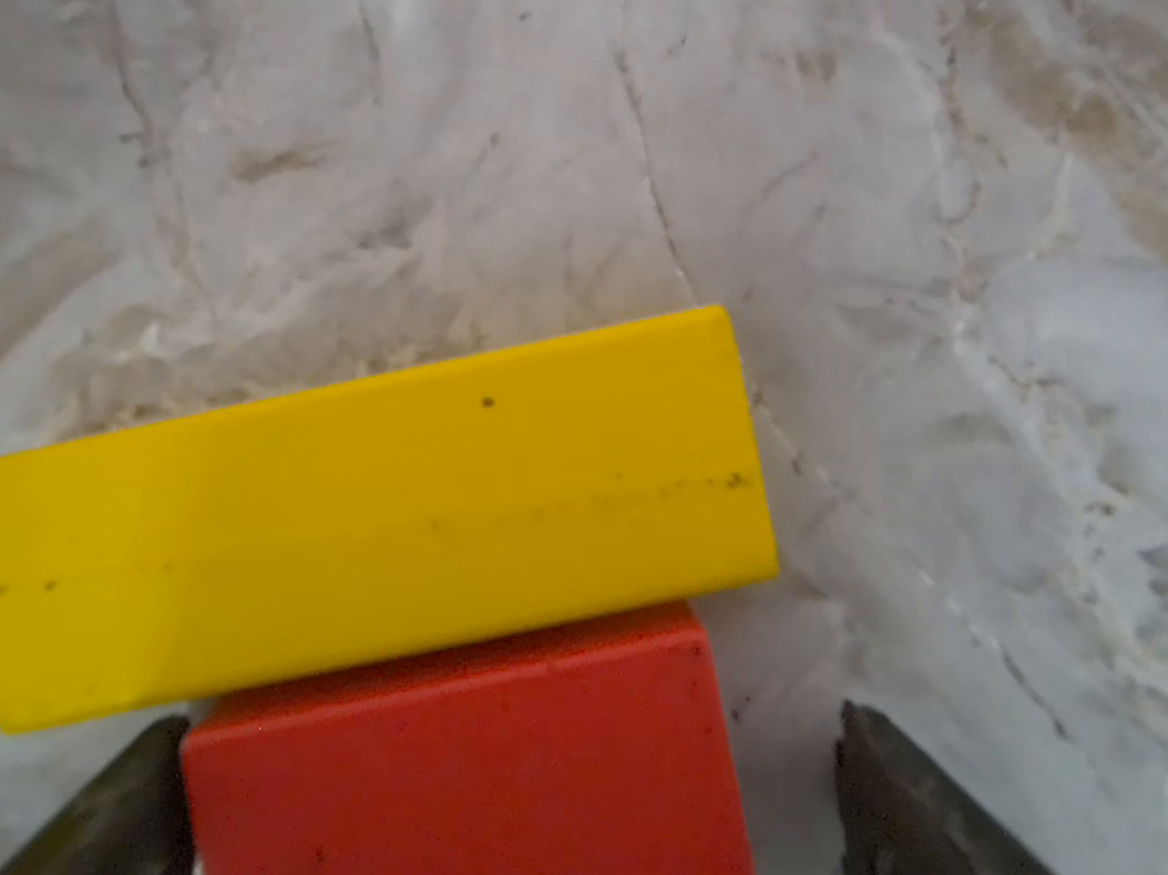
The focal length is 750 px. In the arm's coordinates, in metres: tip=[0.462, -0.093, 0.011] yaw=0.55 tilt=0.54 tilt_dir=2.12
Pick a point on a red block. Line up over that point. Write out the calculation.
Red block: at (478, 790)
Where the gripper would land: (515, 752)
Error right in the picture: about -0.003 m
Error up in the picture: about 0.004 m
Picture right, in the arm's axes = (cos(yaw), sin(yaw)) = (cos(0.55), sin(0.55)) = (0.853, 0.523)
Picture up, in the arm's axes = (-sin(yaw), cos(yaw)) = (-0.523, 0.853)
Move = error right * picture right + error up * picture up = -0.003 * (0.853, 0.523) + 0.004 * (-0.523, 0.853) = (-0.005, 0.002) m
New position = tip + move = (0.462, -0.093) + (-0.005, 0.002) = (0.457, -0.091) m
Distance to move = sqrt((-0.005)^2 + 0.002^2) = 0.005 m
Lined up already (within 0.02 m)? 0.005 < 0.02, so yes
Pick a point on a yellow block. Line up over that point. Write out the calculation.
Yellow block: at (366, 515)
Where the gripper would land: (515, 752)
Error right in the picture: about -0.017 m
Error up in the picture: about 0.030 m
Picture right, in the arm's axes = (cos(yaw), sin(yaw)) = (cos(0.55), sin(0.55)) = (0.853, 0.523)
Picture up, in the arm's axes = (-sin(yaw), cos(yaw)) = (-0.523, 0.853)
Move = error right * picture right + error up * picture up = -0.017 * (0.853, 0.523) + 0.030 * (-0.523, 0.853) = (-0.030, 0.017) m
New position = tip + move = (0.462, -0.093) + (-0.030, 0.017) = (0.432, -0.076) m
Distance to move = sqrt((-0.030)^2 + 0.017^2) = 0.034 m
Lined up already (within 0.02 m)? 0.034 >= 0.02, so no
